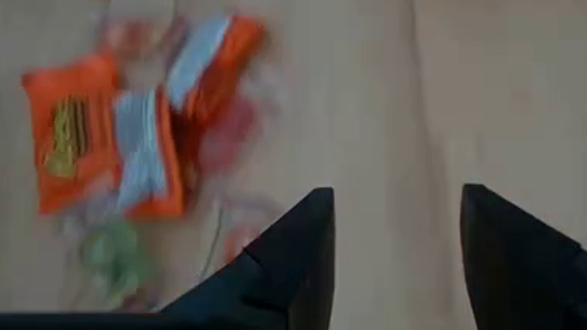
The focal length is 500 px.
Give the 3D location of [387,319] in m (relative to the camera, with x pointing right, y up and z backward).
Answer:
(0.038, -0.061, -0.202)

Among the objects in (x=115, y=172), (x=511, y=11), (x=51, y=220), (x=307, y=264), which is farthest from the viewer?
(x=51, y=220)

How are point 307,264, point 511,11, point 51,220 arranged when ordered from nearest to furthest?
point 307,264, point 511,11, point 51,220

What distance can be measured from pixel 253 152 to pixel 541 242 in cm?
18.2

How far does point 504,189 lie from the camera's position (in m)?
0.20

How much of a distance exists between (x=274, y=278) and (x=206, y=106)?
0.18m

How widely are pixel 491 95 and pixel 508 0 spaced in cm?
5.1

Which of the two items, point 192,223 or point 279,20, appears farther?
point 279,20

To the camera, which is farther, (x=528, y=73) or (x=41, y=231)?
(x=41, y=231)

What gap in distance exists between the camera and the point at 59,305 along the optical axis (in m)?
0.26

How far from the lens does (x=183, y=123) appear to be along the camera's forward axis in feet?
0.82

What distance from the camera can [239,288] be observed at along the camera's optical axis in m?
0.07

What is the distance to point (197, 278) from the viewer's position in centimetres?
23.4

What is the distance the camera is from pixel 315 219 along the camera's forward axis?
90 millimetres

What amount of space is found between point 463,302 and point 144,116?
166 millimetres

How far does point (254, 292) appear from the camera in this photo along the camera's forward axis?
0.07 m

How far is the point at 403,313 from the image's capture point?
0.20 metres

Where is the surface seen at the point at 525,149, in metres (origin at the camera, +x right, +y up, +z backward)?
(0.098, 0.006, -0.204)

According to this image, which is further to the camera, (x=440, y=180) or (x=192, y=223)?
(x=192, y=223)

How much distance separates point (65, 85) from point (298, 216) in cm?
23.3

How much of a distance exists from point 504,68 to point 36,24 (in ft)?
0.95

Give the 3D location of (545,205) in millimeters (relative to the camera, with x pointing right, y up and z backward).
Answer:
(101, -16, -194)

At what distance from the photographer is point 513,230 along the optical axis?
8.0 centimetres
